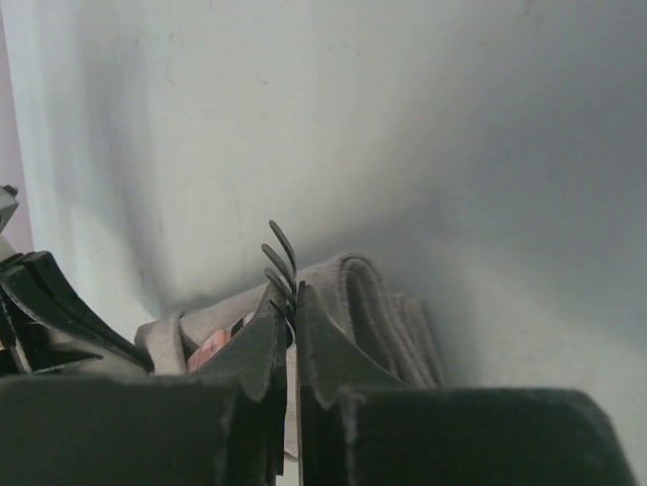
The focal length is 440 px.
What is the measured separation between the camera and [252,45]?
0.217 metres

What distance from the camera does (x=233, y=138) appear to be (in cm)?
24.2

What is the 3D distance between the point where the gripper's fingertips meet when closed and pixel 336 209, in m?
0.057

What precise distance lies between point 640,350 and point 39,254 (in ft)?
1.181

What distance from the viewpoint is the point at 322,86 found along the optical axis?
18.8 cm

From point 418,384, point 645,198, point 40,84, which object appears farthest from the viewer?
point 40,84

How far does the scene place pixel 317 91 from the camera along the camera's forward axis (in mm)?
190

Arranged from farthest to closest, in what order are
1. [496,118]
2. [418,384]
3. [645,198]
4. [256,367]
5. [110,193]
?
1. [110,193]
2. [418,384]
3. [496,118]
4. [645,198]
5. [256,367]

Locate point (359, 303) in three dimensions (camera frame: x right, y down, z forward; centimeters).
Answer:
(1.3, 2.2, 16.4)

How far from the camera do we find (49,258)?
32.2cm

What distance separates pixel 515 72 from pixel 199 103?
188 mm

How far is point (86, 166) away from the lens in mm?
440

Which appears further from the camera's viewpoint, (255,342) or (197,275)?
(197,275)

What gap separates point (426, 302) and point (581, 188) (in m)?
0.066

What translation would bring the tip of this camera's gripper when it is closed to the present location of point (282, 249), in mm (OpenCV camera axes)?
(-11, -14, 76)

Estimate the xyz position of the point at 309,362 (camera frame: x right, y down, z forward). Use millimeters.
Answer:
(-3, 22, 82)

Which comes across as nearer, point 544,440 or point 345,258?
point 544,440

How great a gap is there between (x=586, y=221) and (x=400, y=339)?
0.072 metres

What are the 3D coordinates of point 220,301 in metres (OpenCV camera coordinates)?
(-0.062, 0.035, 0.261)

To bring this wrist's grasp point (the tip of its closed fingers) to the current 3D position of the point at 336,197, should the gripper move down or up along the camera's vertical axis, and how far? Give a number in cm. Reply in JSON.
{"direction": "up", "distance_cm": 3.7}

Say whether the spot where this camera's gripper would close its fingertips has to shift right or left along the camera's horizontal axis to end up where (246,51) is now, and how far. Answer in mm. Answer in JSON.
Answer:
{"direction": "left", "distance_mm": 29}

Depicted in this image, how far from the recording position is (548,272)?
13.4cm

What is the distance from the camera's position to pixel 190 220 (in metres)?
0.293

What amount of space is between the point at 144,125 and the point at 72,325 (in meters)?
0.158

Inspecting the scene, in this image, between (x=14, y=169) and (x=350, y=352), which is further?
(x=14, y=169)

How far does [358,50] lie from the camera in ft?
0.561

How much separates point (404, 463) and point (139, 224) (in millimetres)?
370
